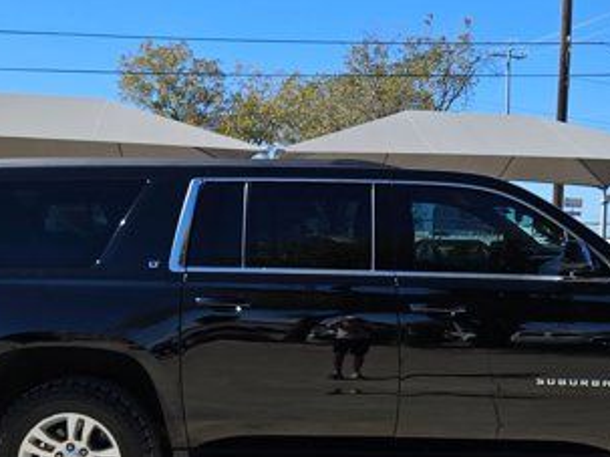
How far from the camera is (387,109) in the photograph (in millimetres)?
38737

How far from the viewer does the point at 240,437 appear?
4646mm

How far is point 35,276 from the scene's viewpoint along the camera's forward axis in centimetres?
471

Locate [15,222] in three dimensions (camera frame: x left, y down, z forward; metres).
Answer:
(1.45, -0.02, 4.84)

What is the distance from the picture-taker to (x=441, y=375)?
4518 millimetres

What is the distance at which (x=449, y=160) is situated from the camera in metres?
17.5

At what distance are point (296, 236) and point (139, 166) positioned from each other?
2.93 ft

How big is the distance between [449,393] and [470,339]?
0.28m

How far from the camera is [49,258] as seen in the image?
4777mm

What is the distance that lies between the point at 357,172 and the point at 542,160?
13.7 m

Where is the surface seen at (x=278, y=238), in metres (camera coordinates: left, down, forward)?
(0.13, 0.05, 4.74)

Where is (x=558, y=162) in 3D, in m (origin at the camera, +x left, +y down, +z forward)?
(-5.03, -1.32, 18.47)

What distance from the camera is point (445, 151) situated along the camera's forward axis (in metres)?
16.1

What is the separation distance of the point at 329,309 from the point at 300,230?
17.5 inches

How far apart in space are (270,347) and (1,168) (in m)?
1.68

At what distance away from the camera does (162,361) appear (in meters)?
4.60

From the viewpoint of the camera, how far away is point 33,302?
15.3 ft

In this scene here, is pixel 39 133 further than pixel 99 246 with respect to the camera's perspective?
Yes

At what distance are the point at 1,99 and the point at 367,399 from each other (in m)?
14.9

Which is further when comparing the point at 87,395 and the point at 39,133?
the point at 39,133
